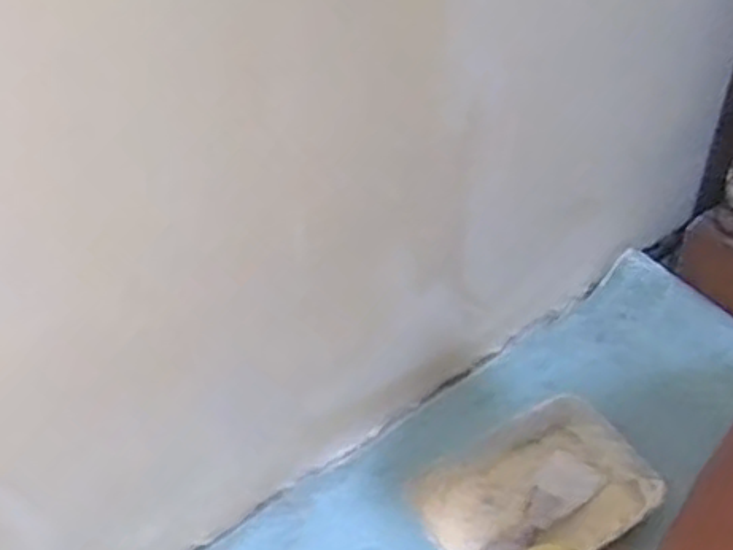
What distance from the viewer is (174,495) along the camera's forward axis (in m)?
0.659

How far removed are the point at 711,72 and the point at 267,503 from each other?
1.611 ft

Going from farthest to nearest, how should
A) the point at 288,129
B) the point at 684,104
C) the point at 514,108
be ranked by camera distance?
1. the point at 684,104
2. the point at 514,108
3. the point at 288,129

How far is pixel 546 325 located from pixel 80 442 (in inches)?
17.74

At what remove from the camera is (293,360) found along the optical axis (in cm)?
65.4

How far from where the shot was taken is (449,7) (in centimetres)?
62.9

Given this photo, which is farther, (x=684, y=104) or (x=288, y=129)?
(x=684, y=104)

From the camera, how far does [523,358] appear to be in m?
0.842

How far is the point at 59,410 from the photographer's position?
0.543 meters

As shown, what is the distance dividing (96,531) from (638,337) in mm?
486

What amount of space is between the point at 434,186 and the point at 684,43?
22.4 cm

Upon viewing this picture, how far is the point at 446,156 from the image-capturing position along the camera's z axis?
68.8cm

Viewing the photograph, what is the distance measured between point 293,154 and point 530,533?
314mm

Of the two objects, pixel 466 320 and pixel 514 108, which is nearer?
pixel 514 108

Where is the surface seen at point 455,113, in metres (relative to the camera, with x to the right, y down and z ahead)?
(0.063, -0.114, 0.676)

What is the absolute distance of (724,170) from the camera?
77.8 cm

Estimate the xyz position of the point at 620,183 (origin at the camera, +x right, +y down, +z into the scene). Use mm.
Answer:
(217, -78, 808)

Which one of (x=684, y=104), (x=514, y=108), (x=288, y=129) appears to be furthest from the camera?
(x=684, y=104)

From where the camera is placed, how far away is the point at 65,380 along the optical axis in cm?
53.4

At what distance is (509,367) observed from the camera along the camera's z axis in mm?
836

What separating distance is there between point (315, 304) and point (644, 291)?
0.363 m

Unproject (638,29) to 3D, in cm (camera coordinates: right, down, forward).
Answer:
(19.7, -17.8, 68.6)

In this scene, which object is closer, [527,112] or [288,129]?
[288,129]
